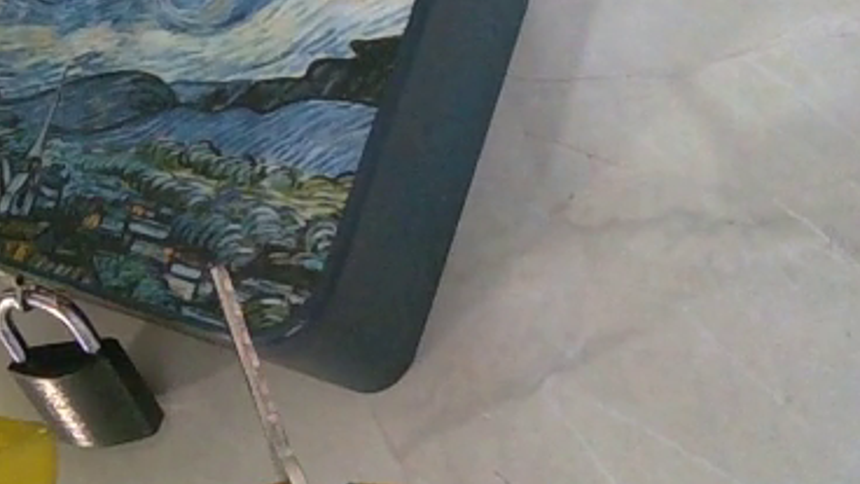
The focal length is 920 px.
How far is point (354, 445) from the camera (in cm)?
22.7
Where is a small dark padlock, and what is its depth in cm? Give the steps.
Position in the image: (85, 384)
Edges: (31, 398), (112, 339)
Size in the image = √((112 − 31)² + (398 − 339)²) = 100 px
True size ≈ 2.6 cm
Depth = focal length × true size ÷ size in the image = 920 × 2.6 ÷ 100 = 23.9 cm
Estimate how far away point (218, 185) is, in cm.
17.7
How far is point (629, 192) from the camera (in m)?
0.225
